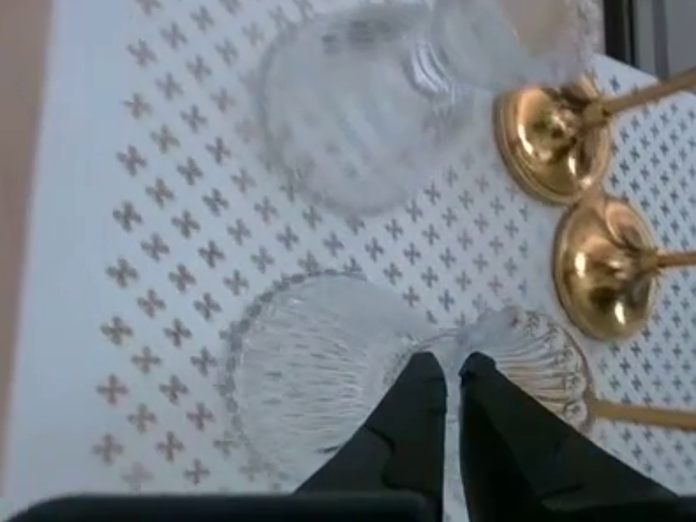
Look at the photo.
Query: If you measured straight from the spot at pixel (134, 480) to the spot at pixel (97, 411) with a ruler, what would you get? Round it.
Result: It comes to 2 centimeters.
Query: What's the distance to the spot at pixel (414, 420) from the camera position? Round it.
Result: It's roughly 7 centimeters from the lens.
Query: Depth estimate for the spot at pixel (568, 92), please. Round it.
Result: It's 23 centimeters away.
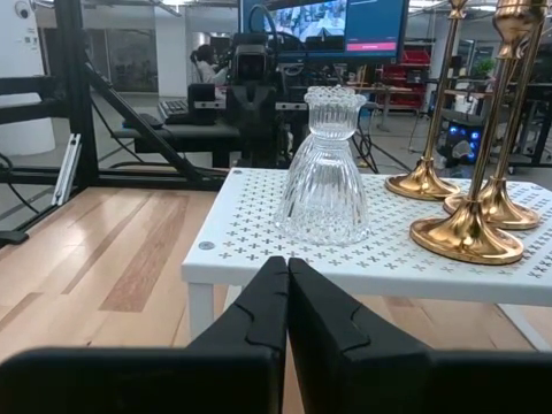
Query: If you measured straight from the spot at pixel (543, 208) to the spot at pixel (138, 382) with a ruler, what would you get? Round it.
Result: It comes to 38 centimeters.
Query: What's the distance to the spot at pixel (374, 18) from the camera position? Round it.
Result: It's roughly 97 centimeters from the lens.
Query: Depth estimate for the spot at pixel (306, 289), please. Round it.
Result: It's 8 centimeters away.
